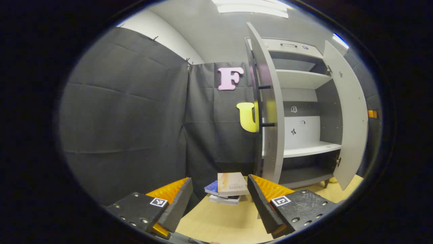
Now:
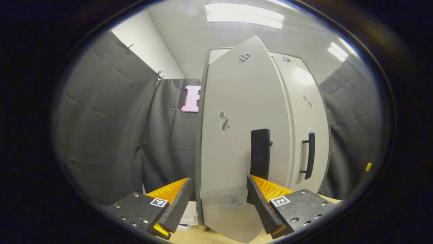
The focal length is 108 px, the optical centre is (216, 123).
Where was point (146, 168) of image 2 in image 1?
[189, 143]
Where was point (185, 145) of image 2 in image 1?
[224, 118]
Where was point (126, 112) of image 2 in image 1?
[168, 94]
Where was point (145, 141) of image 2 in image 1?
[187, 119]
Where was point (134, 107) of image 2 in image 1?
[174, 91]
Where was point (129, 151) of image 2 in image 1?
[174, 128]
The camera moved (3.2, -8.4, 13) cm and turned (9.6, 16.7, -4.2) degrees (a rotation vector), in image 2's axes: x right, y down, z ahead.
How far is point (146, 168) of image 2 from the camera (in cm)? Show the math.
Match in image 1: (189, 143)
Lens distortion: too large to triangulate
Estimated depth ≈ 65.7 cm
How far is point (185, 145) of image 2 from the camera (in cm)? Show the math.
Match in image 1: (224, 118)
Lens distortion: small
Corrected for the turn = (224, 118) rotated by (-9.6, -16.7, 4.2) degrees = (192, 136)
Shift in y = 136 - 145 = -9 px, too small to triangulate
Estimated depth ≈ 79.6 cm
